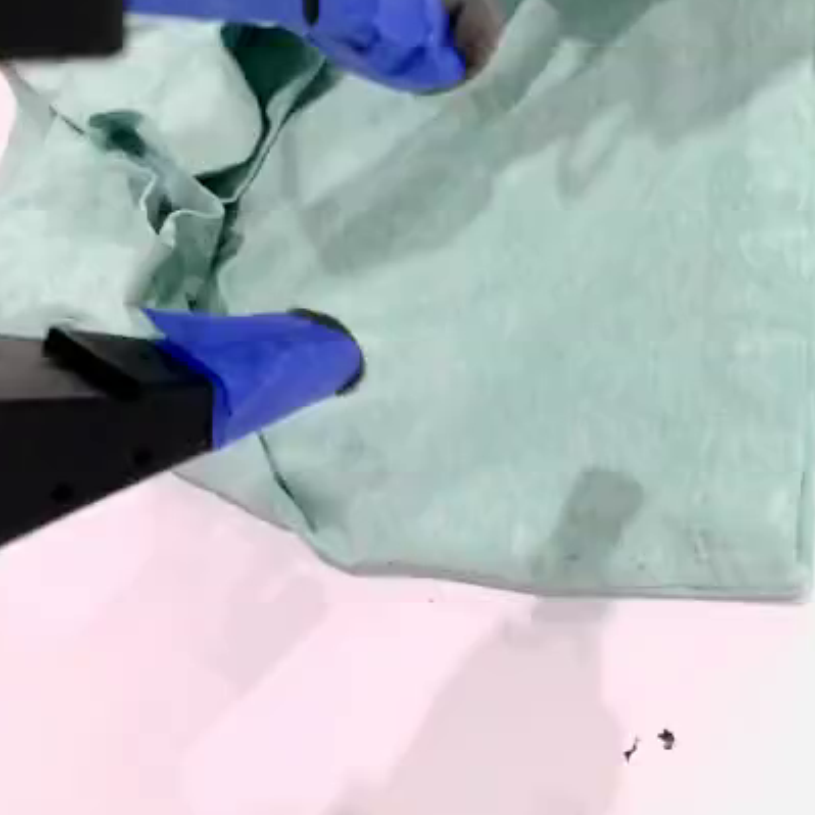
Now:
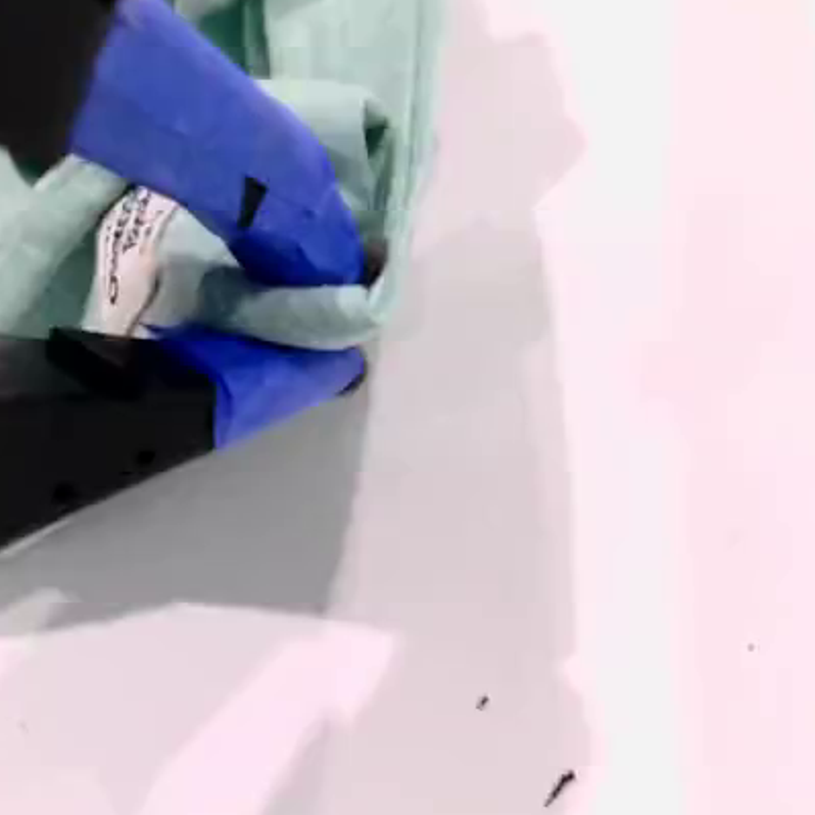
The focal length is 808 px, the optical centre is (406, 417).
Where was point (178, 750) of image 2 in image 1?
[581, 632]
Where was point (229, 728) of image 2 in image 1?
[658, 611]
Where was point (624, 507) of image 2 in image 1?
out of view
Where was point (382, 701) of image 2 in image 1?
out of view
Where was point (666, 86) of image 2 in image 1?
out of view
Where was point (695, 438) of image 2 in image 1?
out of view
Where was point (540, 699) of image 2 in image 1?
out of view
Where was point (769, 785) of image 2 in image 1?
out of view
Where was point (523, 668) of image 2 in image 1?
out of view
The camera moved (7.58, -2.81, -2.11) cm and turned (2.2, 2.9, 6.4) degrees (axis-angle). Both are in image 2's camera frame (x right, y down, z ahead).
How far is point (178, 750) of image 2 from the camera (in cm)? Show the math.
Same point in image 1: (581, 632)
Lens distortion: small
With the camera's turn undone = (581, 632) rotated by (-2.2, -2.9, -6.4) degrees = (565, 644)
Disparity in x = 565 - 178 = 387 px
Pixels from centre = 565 - 406 = 159 px
Depth = (focal length * move right - pixels from centre * move ahead) / disparity = (808 * 7.58 - 159 * (-2.11)) / 387 = (6124.64 - (-335.49)) / 387 = 6460.13 / 387 = 16.7 cm
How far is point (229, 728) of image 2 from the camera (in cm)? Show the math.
Same point in image 1: (658, 611)
Lens distortion: small
With the camera's turn undone = (658, 611) rotated by (-2.2, -2.9, -6.4) degrees = (637, 614)
Disparity in x = 637 - 229 = 408 px
Pixels from centre = 637 - 406 = 231 px
Depth = (focal length * move right - pixels from centre * move ahead) / disparity = (808 * 7.58 - 231 * (-2.11)) / 408 = (6124.64 - (-487.41)) / 408 = 6612.05 / 408 = 16.2 cm
